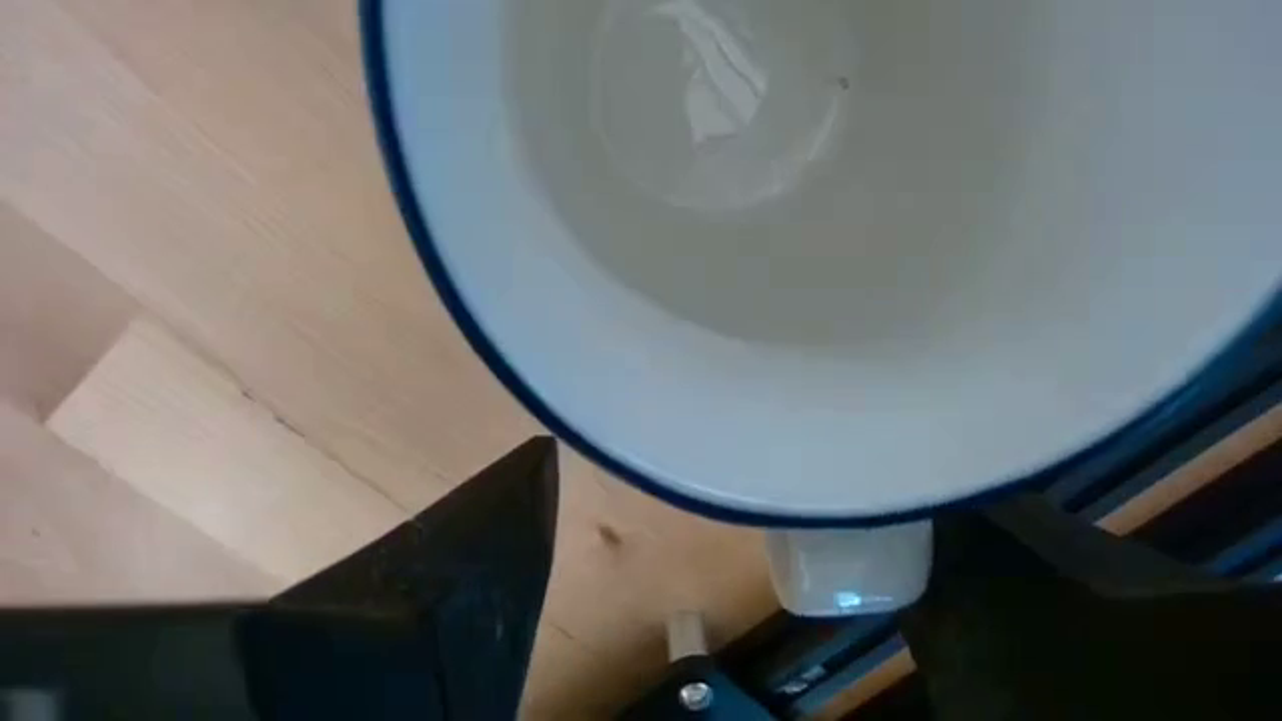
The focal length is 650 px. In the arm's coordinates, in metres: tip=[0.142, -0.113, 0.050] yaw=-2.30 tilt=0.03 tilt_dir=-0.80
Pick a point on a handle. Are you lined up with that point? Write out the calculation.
Handle: at (852, 571)
Going straight down, the gripper lands at: (683, 349)
Gap right in the image: about 0.013 m
Gap up in the image: about 0.006 m, after correcting for the viewing angle (in raw pixels, the point is below the landing spot)
Image right, in the arm's axes = (cos(yaw), sin(yaw)) = (cos(-2.30), sin(-2.30)) = (-0.666, -0.746)
Image up, in the arm's axes = (-sin(yaw), cos(yaw)) = (0.746, -0.666)
Move = gap right * image right + gap up * image up = 0.013 * (-0.666, -0.746) + 0.006 * (0.746, -0.666) = (-0.004, -0.014) m
New position = tip + move = (0.142, -0.113) + (-0.004, -0.014) = (0.138, -0.127) m
Length of the move = sqrt((-0.004)^2 + (-0.014)^2) = 0.015 m
Lined up (within 0.02 m)? 0.015 < 0.02, so yes
